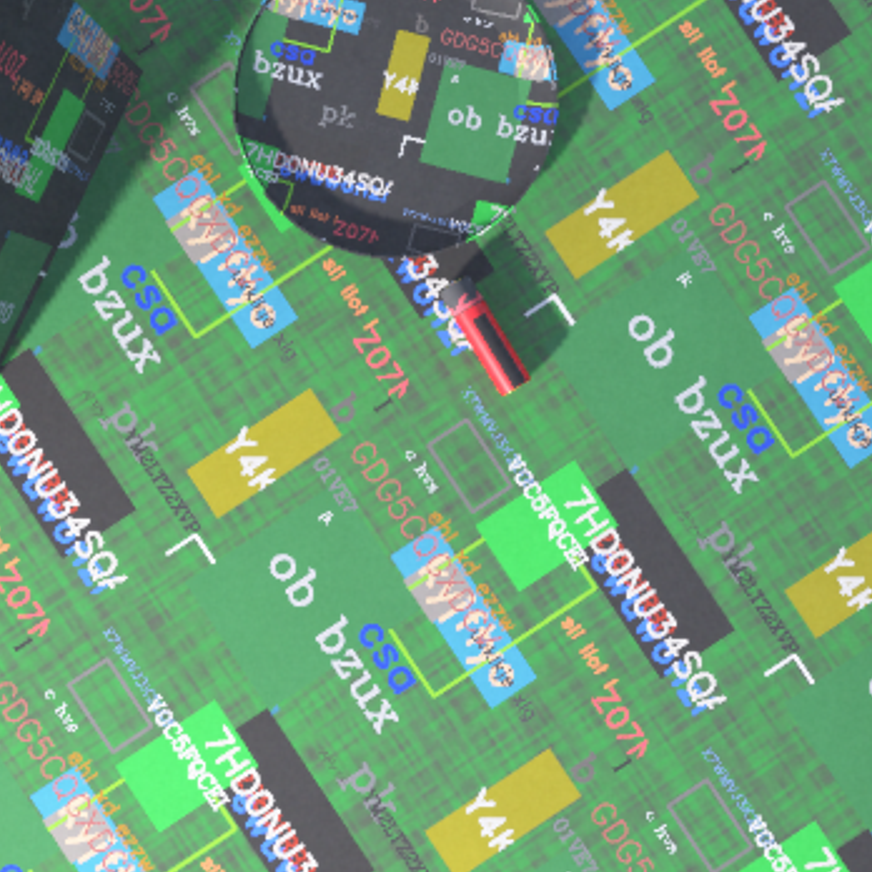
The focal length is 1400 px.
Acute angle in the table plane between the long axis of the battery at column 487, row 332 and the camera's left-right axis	59 deg
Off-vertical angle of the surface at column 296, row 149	89 deg
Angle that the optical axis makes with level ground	88 deg
